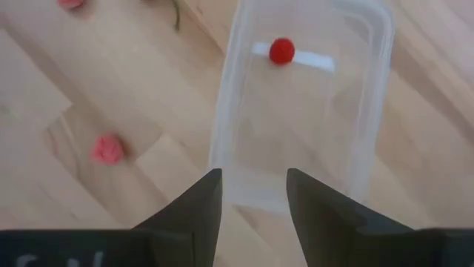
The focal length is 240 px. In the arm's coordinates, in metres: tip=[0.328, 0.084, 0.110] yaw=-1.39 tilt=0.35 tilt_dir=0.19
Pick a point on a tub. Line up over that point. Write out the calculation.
Tub: pixel (297, 111)
Spot straight below the gripper: (246, 152)
Gap right in the picture ~ 0.050 m
Gap up in the picture ~ 0.041 m
Picture right, in the arm's axes = (cos(yaw), sin(yaw)) = (cos(-1.39), sin(-1.39)) = (0.180, -0.984)
Picture up, in the arm's axes = (-sin(yaw), cos(yaw)) = (0.984, 0.180)
Move = gap right * picture right + gap up * picture up = 0.050 * (0.180, -0.984) + 0.041 * (0.984, 0.180) = (0.049, -0.042) m
New position = tip + move = (0.328, 0.084) + (0.049, -0.042) = (0.377, 0.042) m
Length of the move = sqrt(0.049**2 + (-0.042)**2) = 0.065 m
Lined up already (within 0.02 m)? 0.065 >= 0.02, so no
